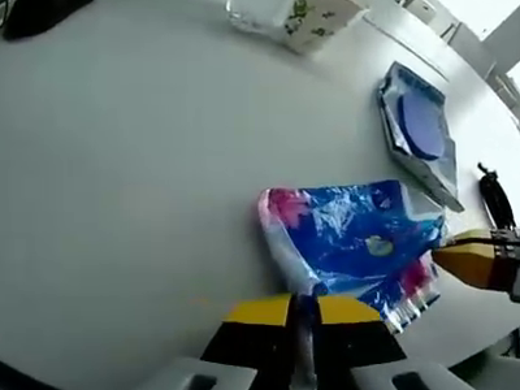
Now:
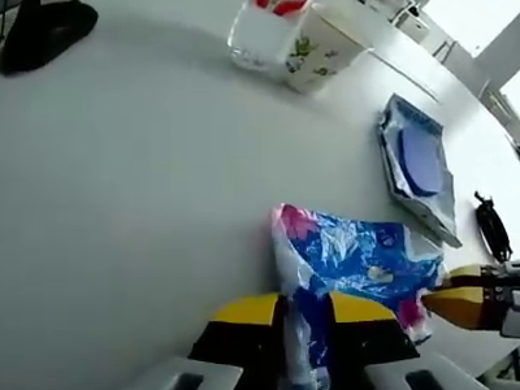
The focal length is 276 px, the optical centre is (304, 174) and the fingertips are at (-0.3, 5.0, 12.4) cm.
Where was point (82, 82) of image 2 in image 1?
[84, 43]
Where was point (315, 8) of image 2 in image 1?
out of view
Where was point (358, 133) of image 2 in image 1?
[357, 97]
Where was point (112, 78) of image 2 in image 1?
[113, 38]
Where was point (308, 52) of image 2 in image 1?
[306, 13]
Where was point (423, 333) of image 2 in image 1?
[431, 294]
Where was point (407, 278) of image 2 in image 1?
[408, 245]
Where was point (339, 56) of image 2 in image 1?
[337, 17]
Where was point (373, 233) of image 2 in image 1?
[369, 197]
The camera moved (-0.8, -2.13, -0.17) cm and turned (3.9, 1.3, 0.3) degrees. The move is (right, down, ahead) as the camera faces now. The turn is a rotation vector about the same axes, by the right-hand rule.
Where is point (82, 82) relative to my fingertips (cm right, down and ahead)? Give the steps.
In image 1: (84, 43)
Lens distortion: too large to triangulate
Estimated depth ≈ 14.1 cm
Right of the camera ≈ -16.0 cm
Down from the camera ≈ -6.6 cm
From the fingertips = (right, down, depth) - fingertips = (-16.0, -6.6, 14.1) - (-0.3, 5.0, 12.4) = (-15.7, -11.6, 1.7) cm
Would closing now pinch that exact spot? no
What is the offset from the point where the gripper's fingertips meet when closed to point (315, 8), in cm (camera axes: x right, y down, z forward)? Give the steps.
In image 1: out of view, so can't triangulate
Estimated depth ≈ 23.6 cm
Right of the camera ≈ 1.0 cm
Down from the camera ≈ -16.4 cm
From the fingertips = (right, down, depth) - fingertips = (1.0, -16.4, 23.6) - (-0.3, 5.0, 12.4) = (1.3, -21.4, 11.2) cm
Would closing now pinch that exact spot? no
